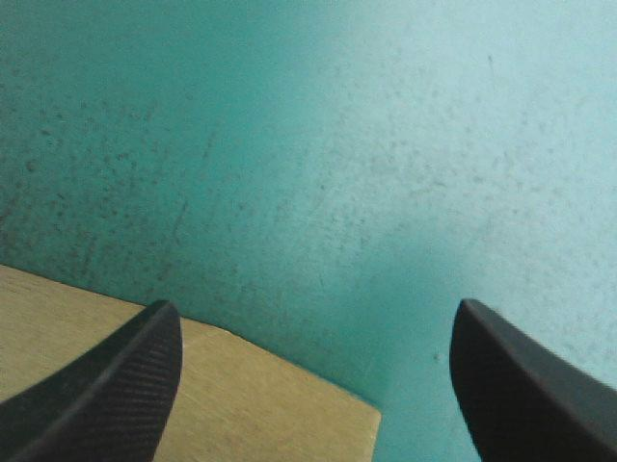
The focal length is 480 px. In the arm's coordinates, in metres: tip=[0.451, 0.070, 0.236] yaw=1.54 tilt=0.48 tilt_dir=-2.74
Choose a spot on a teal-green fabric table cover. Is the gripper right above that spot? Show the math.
Teal-green fabric table cover: pixel (337, 144)
Spot straight below the gripper: (366, 285)
Gap right in the image ≈ -0.017 m
Gap up in the image ≈ 0.082 m
Image right, in the arm's axes = (cos(yaw), sin(yaw)) = (cos(1.54), sin(1.54)) = (0.031, 1.000)
Image up, in the arm's axes = (-sin(yaw), cos(yaw)) = (-1.000, 0.031)
Move = gap right * image right + gap up * image up = -0.017 * (0.031, 1.000) + 0.082 * (-1.000, 0.031) = (-0.083, -0.014) m
Target = tip + move = (0.451, 0.070) + (-0.083, -0.014) = (0.368, 0.056) m
Distance to move = sqrt((-0.083)^2 + (-0.014)^2) = 0.084 m
Lined up (within 0.02 m)? 0.084 >= 0.02, so no
